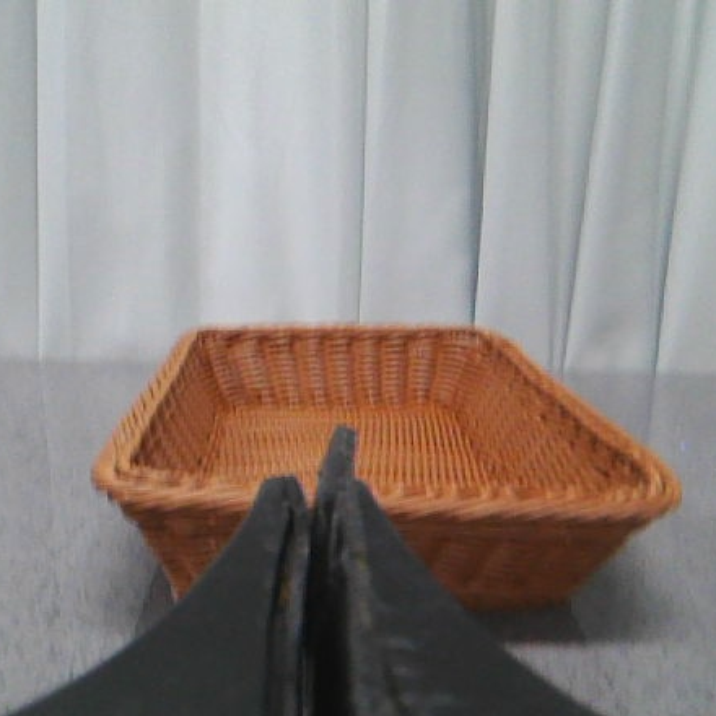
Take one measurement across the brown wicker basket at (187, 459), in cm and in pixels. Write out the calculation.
Real size ≈ 24.0 cm
Opposite edges: (104, 449), (674, 477)
Apparent size = sqrt((674 - 104)^2 + (477 - 449)^2) = 571 px
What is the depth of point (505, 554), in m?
0.32
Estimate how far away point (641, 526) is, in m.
0.31
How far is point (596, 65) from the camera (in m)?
0.76
